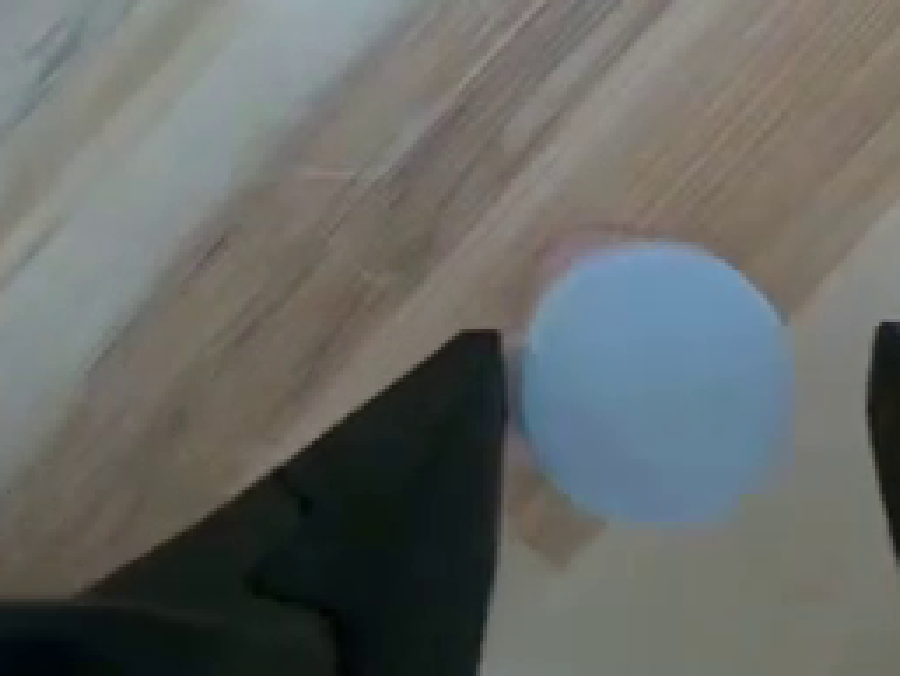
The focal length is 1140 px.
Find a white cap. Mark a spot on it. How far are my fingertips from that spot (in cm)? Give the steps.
Where the fingertips would meet: at (687, 382), depth: about 11.0 cm
White cap: at (653, 387), depth: about 10.1 cm
Ahead = object depth - fingertip depth = 10.1 - 11.0 = -0.9 cm
Right of the fingertips: about -0.4 cm
Down from the fingertips: about -0.1 cm
Distance = sqrt(ahead^2 + right^2 + down^2) = sqrt((-0.9)^2 + (-0.4)^2 + (-0.1)^2) = 1.0 cm
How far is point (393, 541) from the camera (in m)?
0.067
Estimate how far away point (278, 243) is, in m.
0.160
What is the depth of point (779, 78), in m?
0.163
